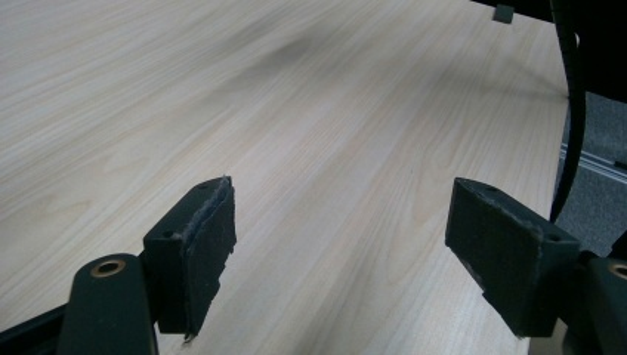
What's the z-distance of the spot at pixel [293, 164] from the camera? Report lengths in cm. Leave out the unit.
21.6

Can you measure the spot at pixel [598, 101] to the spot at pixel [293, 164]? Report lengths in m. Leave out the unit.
1.673

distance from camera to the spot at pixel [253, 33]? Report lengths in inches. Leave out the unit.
12.6

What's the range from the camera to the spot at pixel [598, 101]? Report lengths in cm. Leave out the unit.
133.4

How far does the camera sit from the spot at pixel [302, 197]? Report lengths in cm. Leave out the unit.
19.9

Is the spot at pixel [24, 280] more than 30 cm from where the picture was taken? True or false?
false

